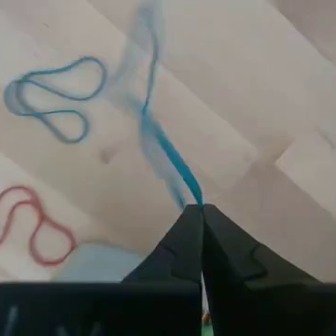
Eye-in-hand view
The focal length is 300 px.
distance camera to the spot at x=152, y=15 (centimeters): 23.3
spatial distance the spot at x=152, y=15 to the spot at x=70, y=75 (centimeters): 8.0
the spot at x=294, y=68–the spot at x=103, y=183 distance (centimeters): 18.7
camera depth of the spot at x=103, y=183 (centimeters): 26.4
